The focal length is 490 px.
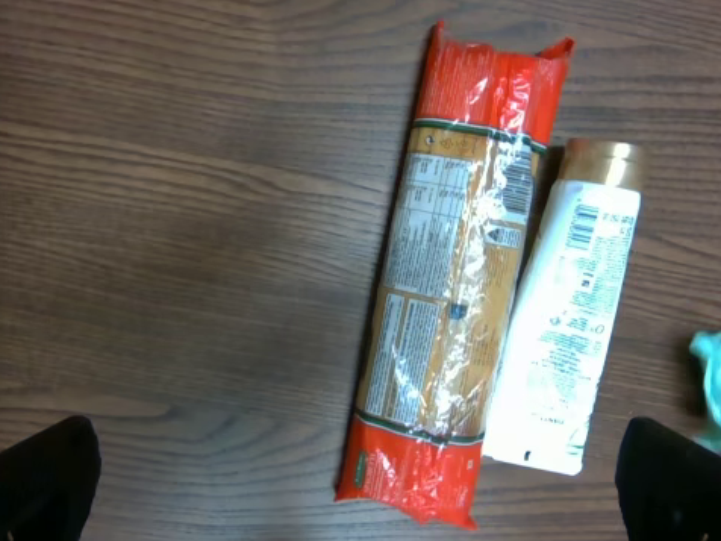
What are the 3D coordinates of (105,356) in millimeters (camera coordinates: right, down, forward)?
(-166, 56, 314)

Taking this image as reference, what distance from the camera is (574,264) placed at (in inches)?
11.54

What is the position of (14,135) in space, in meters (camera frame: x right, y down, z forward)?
(-0.214, -0.084, 0.297)

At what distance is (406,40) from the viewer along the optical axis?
0.310 m

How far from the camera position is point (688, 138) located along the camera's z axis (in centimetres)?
33.0

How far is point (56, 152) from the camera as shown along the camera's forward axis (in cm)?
30.0

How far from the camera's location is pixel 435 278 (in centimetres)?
28.8

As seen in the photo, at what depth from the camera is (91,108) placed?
0.299 metres

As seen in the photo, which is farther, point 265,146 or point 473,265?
point 265,146

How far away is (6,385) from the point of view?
0.311 m

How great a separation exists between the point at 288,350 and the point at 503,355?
0.139 meters

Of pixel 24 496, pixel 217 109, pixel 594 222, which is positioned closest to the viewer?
pixel 24 496

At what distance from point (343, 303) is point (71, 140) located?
198mm

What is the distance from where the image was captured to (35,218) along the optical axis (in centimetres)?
30.3

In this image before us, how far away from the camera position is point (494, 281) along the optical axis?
0.291m

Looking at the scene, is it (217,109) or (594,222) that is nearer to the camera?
(594,222)

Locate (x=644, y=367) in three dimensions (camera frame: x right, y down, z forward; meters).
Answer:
(0.196, 0.067, 0.342)

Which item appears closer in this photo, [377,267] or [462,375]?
[462,375]

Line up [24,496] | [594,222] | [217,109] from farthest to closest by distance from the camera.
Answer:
[217,109], [594,222], [24,496]

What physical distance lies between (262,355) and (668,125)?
308 millimetres

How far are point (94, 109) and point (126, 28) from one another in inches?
2.11

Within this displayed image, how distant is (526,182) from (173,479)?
11.59 inches

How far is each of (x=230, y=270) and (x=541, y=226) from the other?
19.6 centimetres
